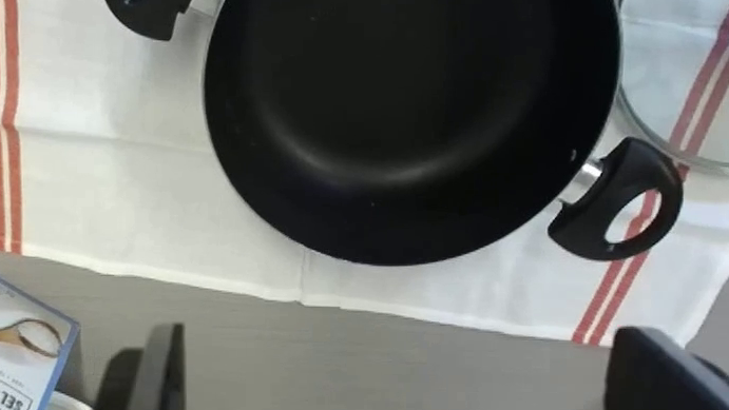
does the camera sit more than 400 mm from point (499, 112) Yes
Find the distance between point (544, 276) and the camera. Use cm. 67.5 cm
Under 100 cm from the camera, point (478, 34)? Yes
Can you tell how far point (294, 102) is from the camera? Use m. 0.584 m
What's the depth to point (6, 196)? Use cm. 61.5 cm
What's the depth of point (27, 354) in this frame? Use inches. 24.5 in
